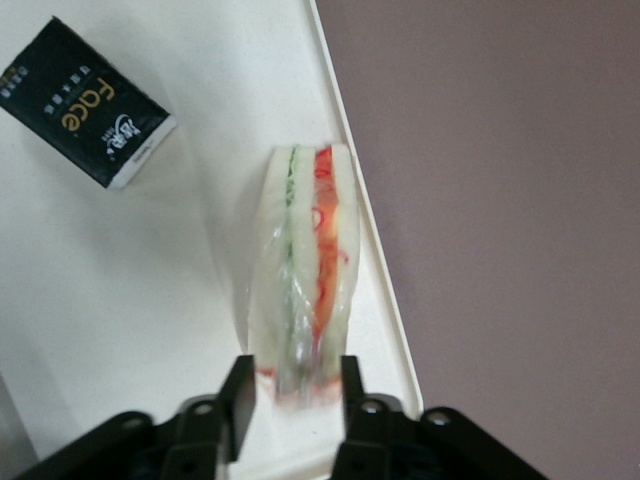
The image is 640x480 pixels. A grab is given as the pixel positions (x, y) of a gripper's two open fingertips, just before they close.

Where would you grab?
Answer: [[233, 253], [375, 262]]

